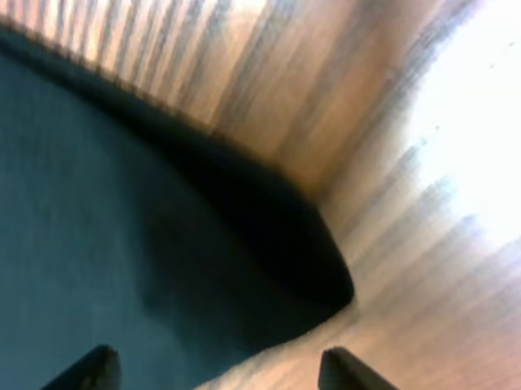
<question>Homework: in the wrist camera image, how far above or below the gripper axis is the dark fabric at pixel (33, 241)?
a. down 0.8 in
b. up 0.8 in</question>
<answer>b. up 0.8 in</answer>
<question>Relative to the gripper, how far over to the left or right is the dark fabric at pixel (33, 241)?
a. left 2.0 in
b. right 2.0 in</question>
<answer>a. left 2.0 in</answer>
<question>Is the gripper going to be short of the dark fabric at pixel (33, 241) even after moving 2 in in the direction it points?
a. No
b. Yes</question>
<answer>a. No</answer>
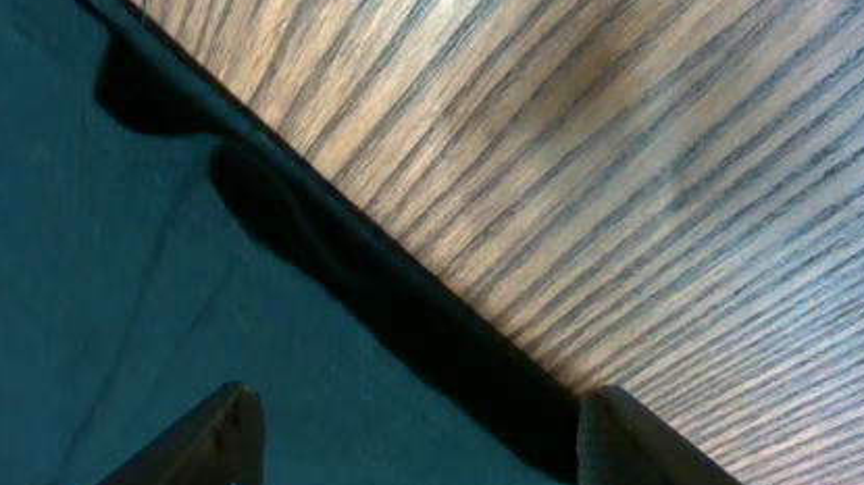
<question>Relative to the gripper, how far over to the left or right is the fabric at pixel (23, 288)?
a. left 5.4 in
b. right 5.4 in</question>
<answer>a. left 5.4 in</answer>
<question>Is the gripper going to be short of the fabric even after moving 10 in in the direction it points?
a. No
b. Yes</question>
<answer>a. No</answer>
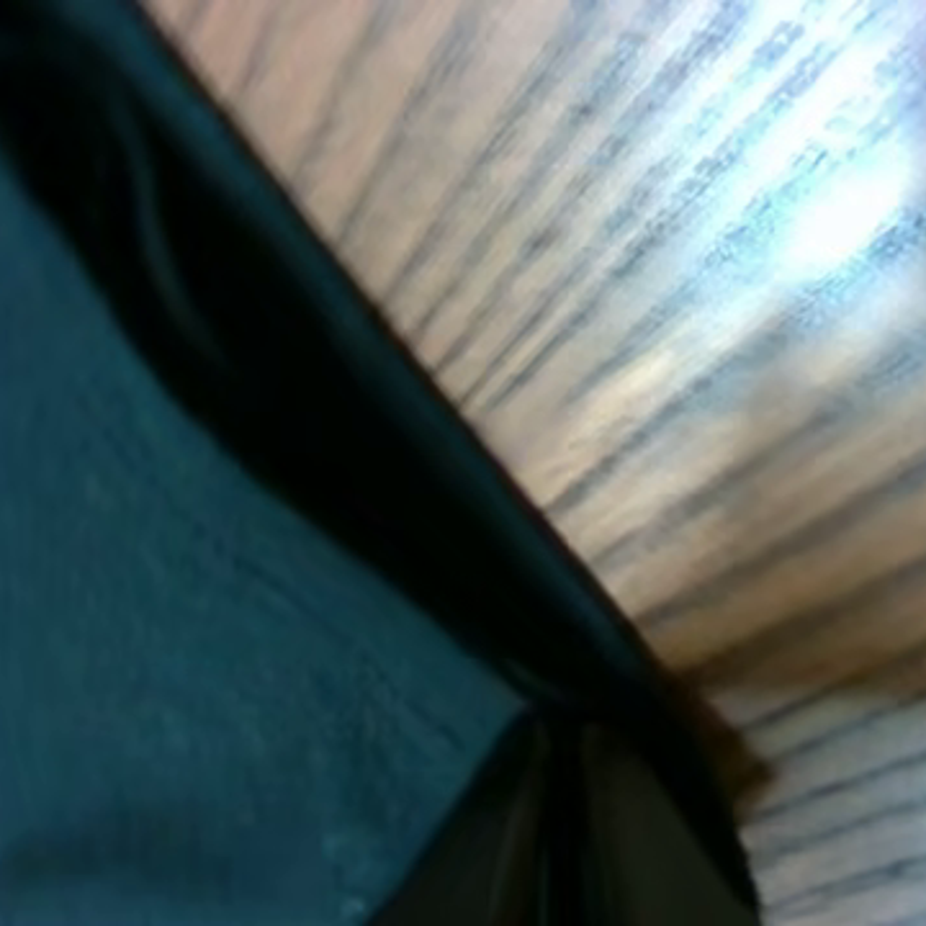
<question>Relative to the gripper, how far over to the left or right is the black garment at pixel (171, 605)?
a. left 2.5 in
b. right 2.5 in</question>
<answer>a. left 2.5 in</answer>
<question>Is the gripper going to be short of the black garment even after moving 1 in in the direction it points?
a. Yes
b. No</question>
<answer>a. Yes</answer>
